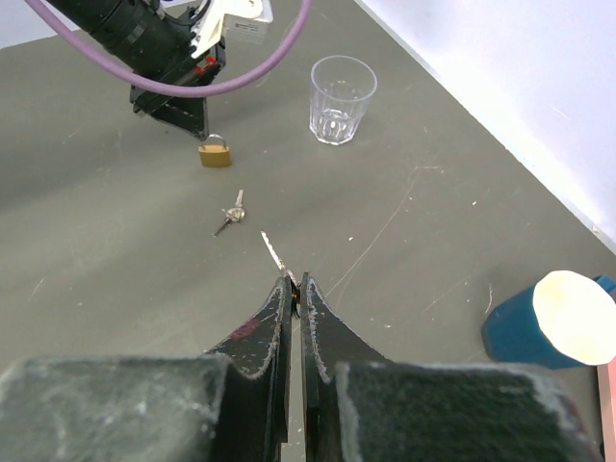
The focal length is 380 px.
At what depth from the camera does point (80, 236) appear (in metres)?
0.429

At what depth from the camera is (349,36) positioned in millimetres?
655

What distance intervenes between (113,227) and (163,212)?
58 mm

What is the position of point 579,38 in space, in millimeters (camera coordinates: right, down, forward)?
(336, -242, 460)

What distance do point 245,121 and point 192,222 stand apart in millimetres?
176

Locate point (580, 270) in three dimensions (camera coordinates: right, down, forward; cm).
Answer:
(35.3, 4.7, 48.2)

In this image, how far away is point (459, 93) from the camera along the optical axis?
61.6cm

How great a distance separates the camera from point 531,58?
516mm

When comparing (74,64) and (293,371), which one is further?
(74,64)

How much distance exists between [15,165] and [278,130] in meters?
0.335

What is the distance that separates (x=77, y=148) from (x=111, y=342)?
0.861 ft

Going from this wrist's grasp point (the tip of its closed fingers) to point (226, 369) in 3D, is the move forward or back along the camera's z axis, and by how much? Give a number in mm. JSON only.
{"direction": "back", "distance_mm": 115}

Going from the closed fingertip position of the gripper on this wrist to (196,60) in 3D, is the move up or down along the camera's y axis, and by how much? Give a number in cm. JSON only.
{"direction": "up", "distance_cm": 17.2}

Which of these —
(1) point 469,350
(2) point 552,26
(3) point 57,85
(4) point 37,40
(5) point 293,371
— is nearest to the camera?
(5) point 293,371

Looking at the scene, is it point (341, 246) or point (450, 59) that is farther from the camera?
point (450, 59)

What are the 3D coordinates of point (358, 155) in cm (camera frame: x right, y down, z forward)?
(7.1, -11.0, 53.0)

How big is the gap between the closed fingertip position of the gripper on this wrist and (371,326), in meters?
0.291

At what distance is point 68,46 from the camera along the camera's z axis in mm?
567

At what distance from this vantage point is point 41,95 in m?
0.517

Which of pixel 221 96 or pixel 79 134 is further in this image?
pixel 221 96

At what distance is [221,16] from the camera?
0.304m

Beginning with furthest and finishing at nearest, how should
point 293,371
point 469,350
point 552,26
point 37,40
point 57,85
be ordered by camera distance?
point 37,40 > point 57,85 > point 552,26 > point 469,350 > point 293,371

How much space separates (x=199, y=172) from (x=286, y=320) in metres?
0.419

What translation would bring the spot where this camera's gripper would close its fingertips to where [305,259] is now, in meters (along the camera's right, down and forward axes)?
(0.001, 0.010, 0.298)

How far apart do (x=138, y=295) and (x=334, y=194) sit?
0.263 m

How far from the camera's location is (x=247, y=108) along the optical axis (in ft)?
1.798

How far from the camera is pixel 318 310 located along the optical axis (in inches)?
4.24
